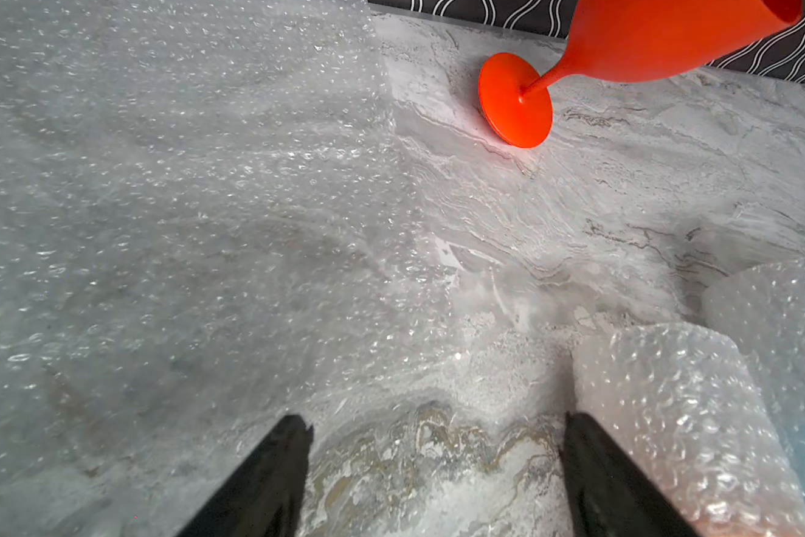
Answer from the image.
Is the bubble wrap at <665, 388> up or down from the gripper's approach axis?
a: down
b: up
a
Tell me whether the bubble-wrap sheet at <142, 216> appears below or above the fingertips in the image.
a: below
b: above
b
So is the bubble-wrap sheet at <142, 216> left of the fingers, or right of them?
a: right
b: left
b
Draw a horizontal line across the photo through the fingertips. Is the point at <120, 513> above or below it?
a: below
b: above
a
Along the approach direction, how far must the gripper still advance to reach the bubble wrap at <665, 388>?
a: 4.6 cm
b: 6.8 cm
b
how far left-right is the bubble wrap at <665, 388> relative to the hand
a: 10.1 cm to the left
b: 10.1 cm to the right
b
